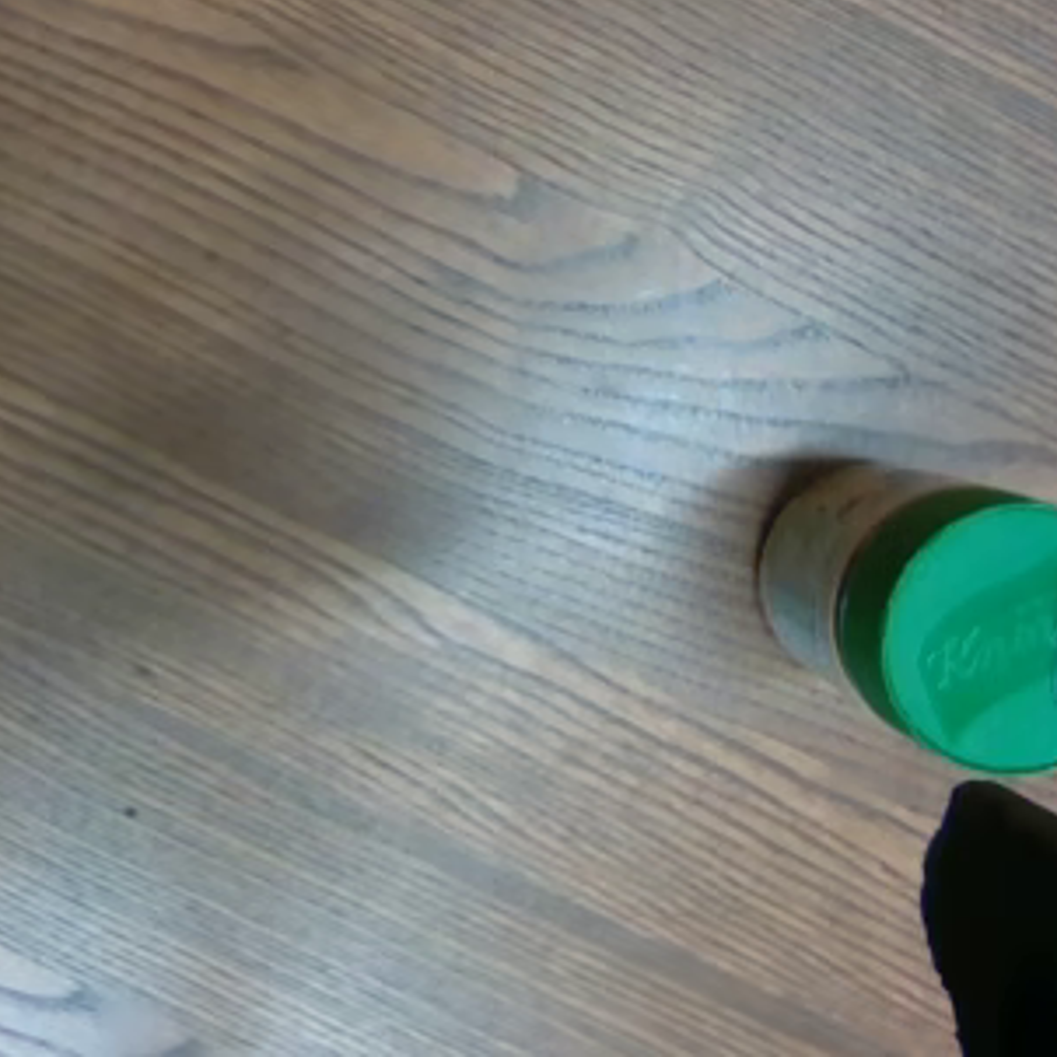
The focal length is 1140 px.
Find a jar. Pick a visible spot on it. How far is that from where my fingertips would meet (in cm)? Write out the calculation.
Where the fingertips would meet: at (374, 832), depth ≈ 9.5 cm
Jar: at (953, 596), depth ≈ 26.2 cm
Forward = object depth − fingertip depth = 26.2 − 9.5 = 16.7 cm
Right of the fingertips ≈ 13.2 cm
Down from the fingertips ≈ 0.5 cm
Distance = √(forward² + right² + down²) = √(16.7² + 13.2² + 0.5²) = 21.3 cm
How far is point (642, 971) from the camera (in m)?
0.355
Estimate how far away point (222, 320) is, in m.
0.338
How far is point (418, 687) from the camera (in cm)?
34.7
